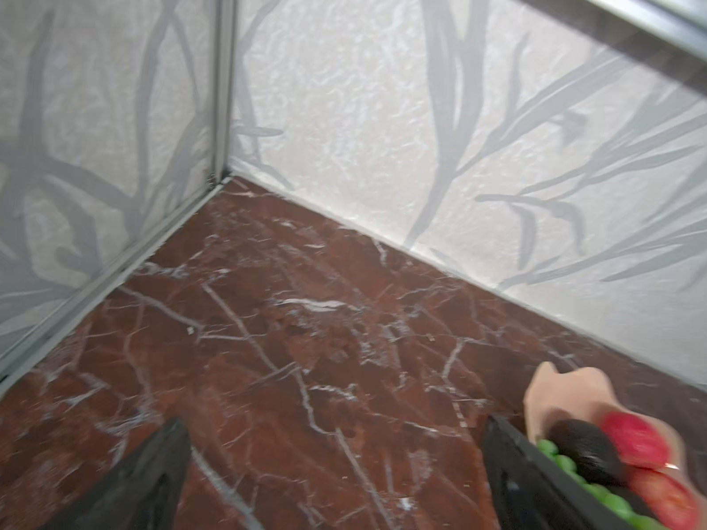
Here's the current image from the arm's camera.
<question>what sideways move puts the gripper in line with the dark avocado at (579,438)?
A) 28cm right
B) 28cm left</question>
<answer>A)</answer>
<question>In the direction the gripper is pointing, how far off is the dark avocado at (579,438)?
A) 27cm
B) 16cm</question>
<answer>B)</answer>
<question>Which vertical adjustment, up or down in the camera picture, aims the jaws straight at the dark avocado at (579,438)?
A) up
B) down</question>
<answer>B)</answer>
